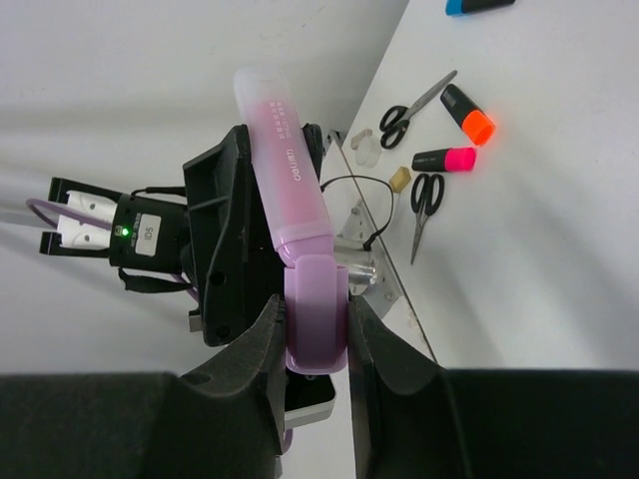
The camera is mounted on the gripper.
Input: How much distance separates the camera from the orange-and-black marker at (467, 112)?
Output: 427 mm
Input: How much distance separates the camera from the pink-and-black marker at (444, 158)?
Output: 447 mm
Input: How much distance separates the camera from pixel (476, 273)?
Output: 401 mm
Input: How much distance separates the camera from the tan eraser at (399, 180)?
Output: 539 mm
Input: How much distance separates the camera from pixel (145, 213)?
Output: 276 mm
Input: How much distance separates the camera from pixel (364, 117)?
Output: 689 mm
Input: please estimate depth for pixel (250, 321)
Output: 218 mm
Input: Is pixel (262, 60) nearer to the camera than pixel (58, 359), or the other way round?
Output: pixel (262, 60)
